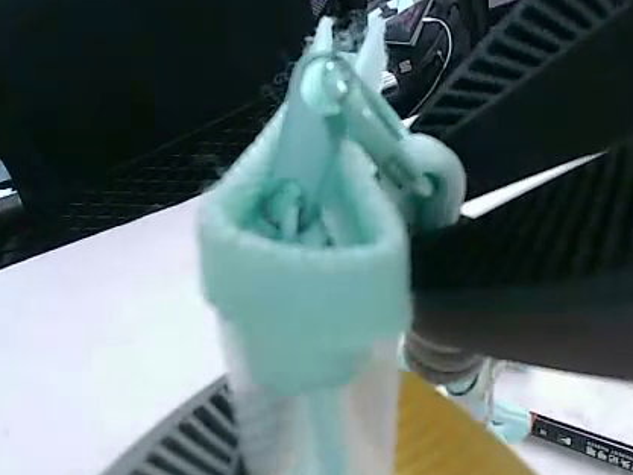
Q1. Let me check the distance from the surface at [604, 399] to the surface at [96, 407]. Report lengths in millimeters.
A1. 276 mm

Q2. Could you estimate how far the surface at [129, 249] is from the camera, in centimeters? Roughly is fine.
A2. 52 cm

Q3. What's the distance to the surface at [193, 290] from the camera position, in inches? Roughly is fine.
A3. 18 in

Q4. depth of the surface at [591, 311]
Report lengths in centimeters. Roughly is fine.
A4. 7 cm

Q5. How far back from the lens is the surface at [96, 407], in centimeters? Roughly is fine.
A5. 40 cm

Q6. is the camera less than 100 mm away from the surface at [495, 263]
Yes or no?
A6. yes

